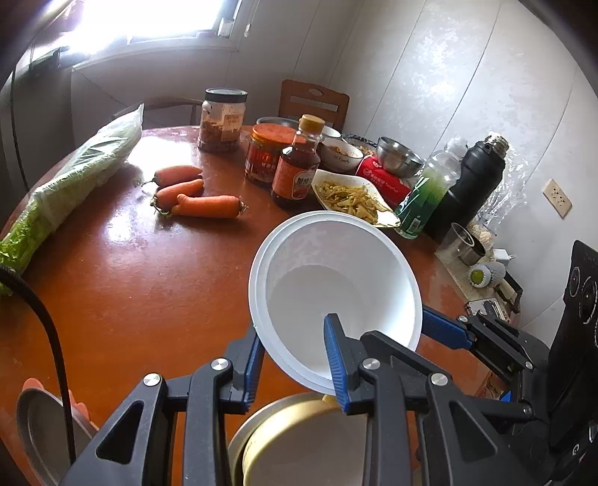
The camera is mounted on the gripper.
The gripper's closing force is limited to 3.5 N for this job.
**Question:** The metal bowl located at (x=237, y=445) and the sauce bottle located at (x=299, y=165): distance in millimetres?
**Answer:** 338 millimetres.

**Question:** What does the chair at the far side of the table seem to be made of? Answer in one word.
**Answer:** Wood

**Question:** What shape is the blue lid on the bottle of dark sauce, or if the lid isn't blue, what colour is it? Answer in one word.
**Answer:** Orange

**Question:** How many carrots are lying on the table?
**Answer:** Three carrots

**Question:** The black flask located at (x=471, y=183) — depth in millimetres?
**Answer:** 352 millimetres.

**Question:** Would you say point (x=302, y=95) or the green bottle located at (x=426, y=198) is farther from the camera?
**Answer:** Point (x=302, y=95).

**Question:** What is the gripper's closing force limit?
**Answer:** 3.5 N

